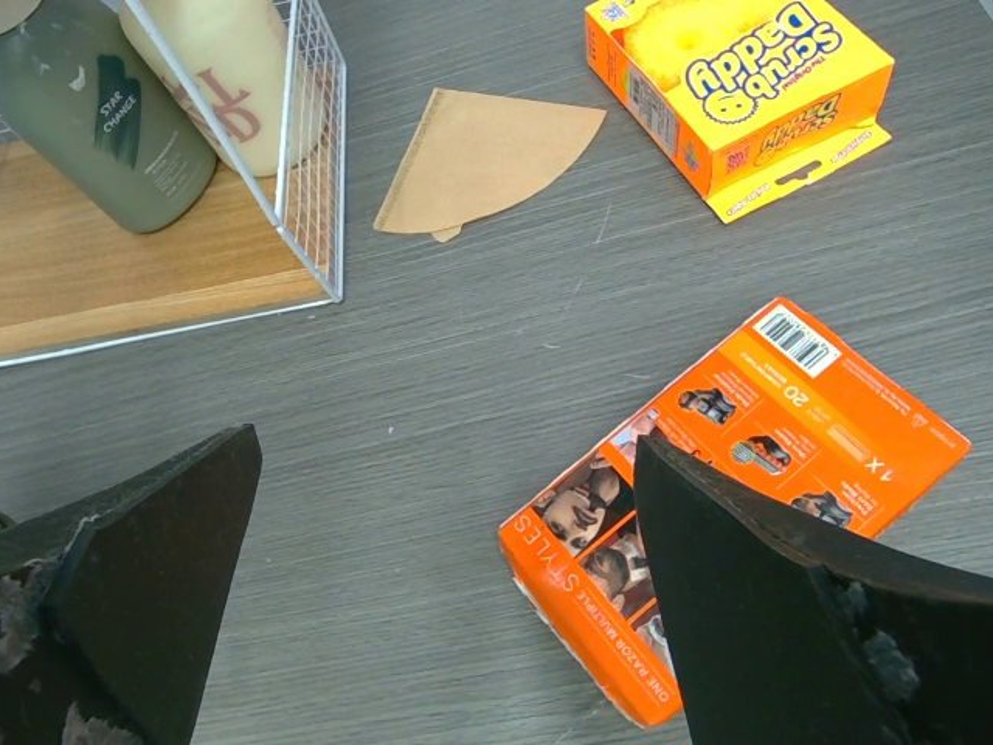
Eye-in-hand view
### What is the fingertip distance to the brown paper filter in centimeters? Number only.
31

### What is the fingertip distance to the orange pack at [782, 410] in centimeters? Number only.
21

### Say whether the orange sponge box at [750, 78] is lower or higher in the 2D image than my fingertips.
higher

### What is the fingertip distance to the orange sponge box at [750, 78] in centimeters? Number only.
30

